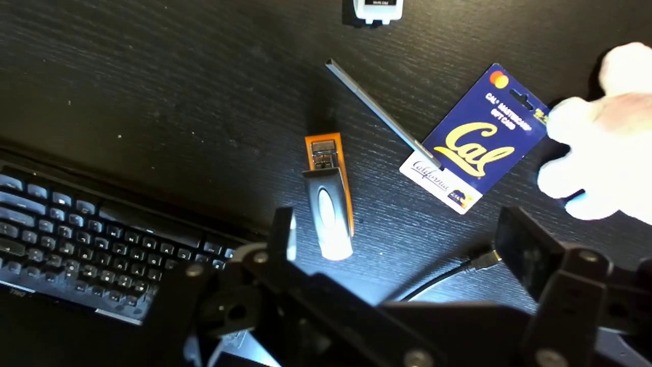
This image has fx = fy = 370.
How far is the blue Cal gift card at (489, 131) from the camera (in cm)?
35.1
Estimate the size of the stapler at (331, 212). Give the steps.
Real size ~ 12.4 cm
Edge pixels: (318, 135), (339, 260)
Apparent size = sqrt((339 - 318)**2 + (260 - 135)**2) = 127 px
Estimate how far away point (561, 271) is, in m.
0.102
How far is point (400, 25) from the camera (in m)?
0.327
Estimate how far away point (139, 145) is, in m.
0.386
